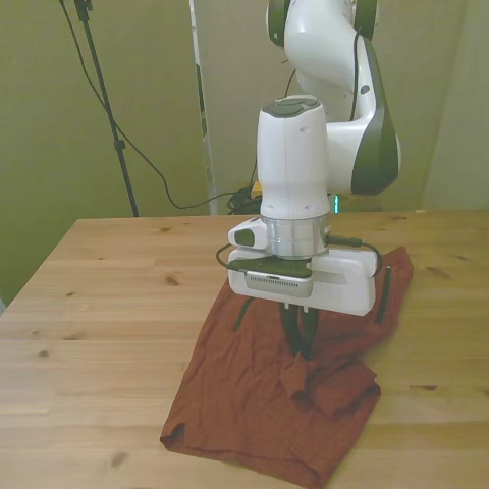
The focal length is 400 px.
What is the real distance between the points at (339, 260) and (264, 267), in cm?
10.8
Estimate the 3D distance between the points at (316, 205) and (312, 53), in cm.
28.0
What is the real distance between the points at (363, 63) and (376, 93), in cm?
5.8
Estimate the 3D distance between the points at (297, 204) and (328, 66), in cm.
27.5
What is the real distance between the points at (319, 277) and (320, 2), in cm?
42.4
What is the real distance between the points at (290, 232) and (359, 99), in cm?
23.3
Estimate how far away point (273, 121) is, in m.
0.445
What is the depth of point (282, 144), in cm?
44.3
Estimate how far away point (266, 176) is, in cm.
46.6
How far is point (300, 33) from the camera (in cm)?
60.6
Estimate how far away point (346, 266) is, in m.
0.478
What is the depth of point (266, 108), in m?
0.464
